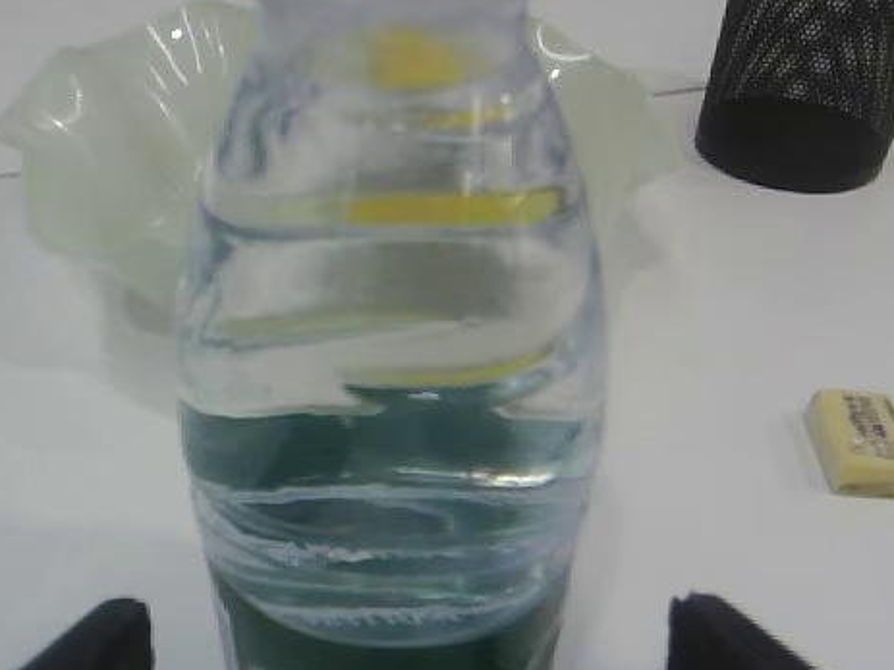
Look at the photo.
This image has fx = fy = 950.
> Do your fingertips sit right of the yellow eraser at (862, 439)?
no
> Looking through the camera, how would the yellow eraser at (862, 439) have to move, left/right, up/down and forward/back, to end up at the bottle at (389, 313)?
13 cm left, 4 cm up, 3 cm forward
